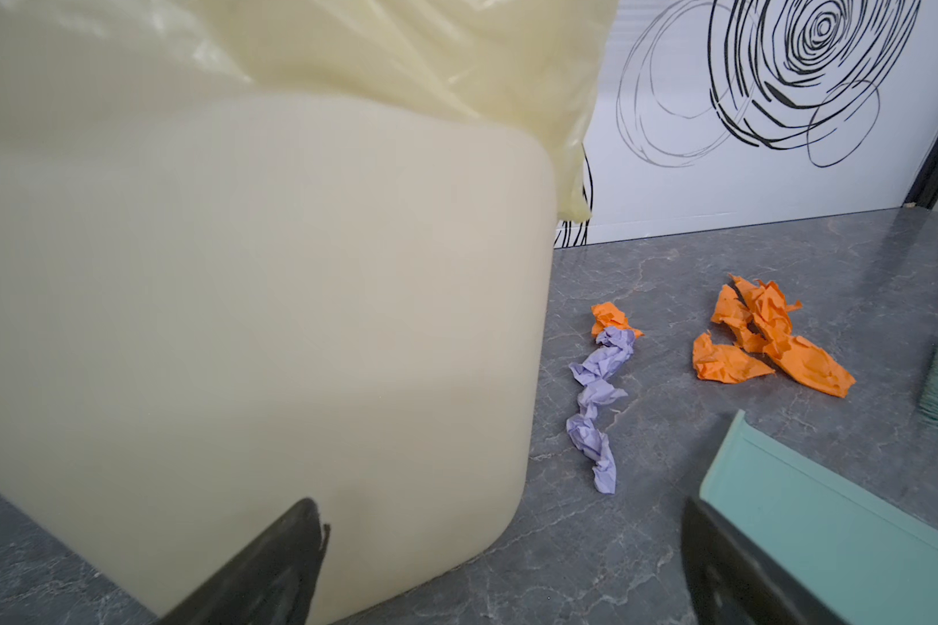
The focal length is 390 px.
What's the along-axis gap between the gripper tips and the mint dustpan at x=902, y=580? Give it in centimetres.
about 5 cm
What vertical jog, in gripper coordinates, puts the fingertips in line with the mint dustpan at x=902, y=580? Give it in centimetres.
12 cm down
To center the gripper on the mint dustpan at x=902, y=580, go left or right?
right
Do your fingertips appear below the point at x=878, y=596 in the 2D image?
no
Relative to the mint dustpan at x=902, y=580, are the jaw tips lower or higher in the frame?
higher
